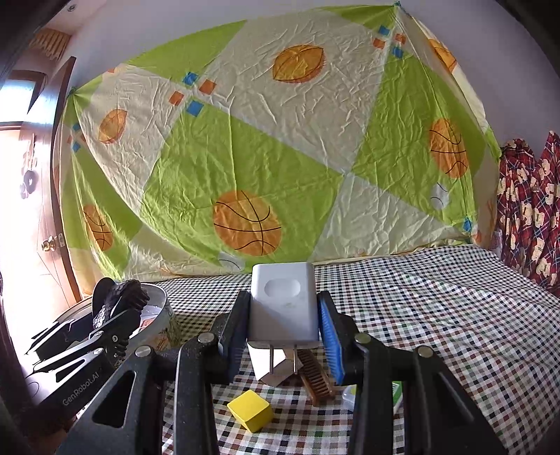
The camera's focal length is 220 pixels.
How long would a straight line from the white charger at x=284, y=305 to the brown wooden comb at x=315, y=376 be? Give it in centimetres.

12.7 centimetres

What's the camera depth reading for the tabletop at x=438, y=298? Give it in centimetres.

27.3 centimetres

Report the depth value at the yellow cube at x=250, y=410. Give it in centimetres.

13.9 centimetres

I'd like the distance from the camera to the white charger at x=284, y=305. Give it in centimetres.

10.7 centimetres

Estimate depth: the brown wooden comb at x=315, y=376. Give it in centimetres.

17.9 centimetres

